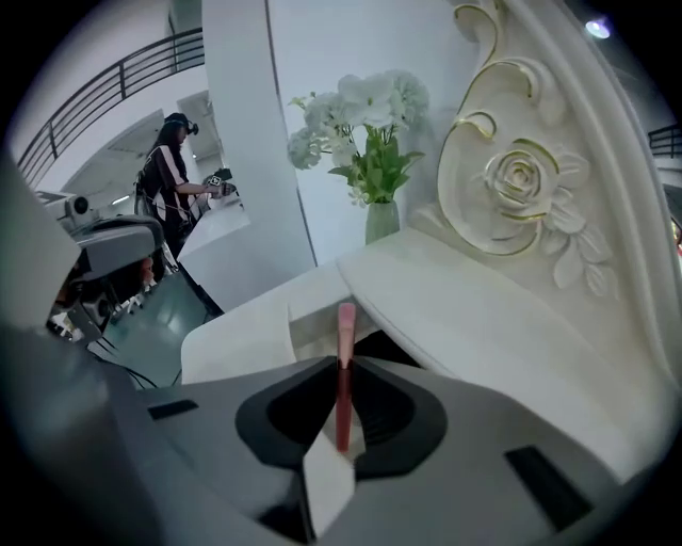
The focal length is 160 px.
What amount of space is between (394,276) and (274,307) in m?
0.201

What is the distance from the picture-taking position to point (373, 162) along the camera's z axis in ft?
0.483

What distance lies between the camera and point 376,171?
14.7 centimetres

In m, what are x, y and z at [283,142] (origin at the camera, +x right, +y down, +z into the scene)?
(-0.239, -0.542, 0.519)

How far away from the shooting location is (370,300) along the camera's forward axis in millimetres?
135

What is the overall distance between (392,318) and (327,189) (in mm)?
466

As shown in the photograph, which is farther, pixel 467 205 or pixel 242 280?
pixel 242 280

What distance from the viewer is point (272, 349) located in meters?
0.195

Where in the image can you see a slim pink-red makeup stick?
(344, 331)

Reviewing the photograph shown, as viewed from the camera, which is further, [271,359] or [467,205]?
[271,359]

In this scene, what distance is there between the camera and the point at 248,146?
462mm

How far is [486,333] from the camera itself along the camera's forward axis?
9.6 centimetres

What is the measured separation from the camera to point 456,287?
13.3cm

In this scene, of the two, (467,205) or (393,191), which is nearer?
(467,205)

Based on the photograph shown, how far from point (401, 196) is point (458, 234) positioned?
105 mm

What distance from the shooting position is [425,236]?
0.197 metres

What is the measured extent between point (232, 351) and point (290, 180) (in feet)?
2.246

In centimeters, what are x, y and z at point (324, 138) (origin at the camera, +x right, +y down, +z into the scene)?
(-1.7, -12.6, 12.0)
